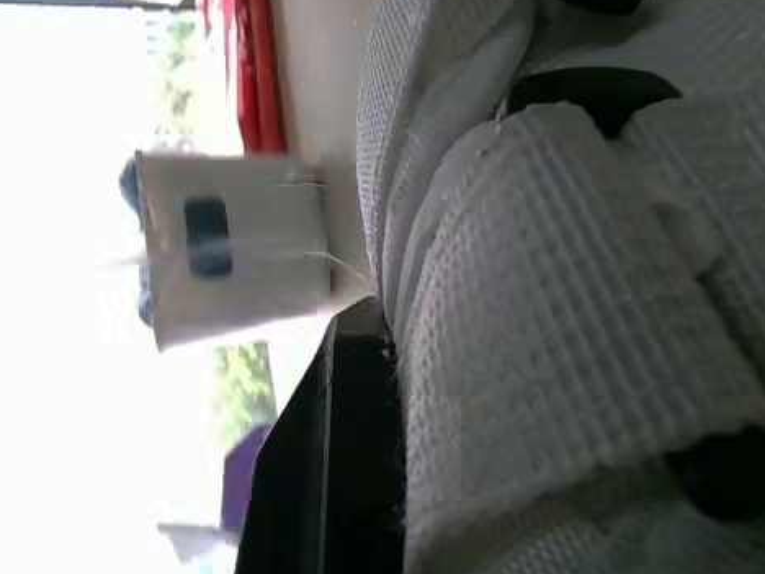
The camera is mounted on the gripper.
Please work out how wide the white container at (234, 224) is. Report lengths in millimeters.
88 mm
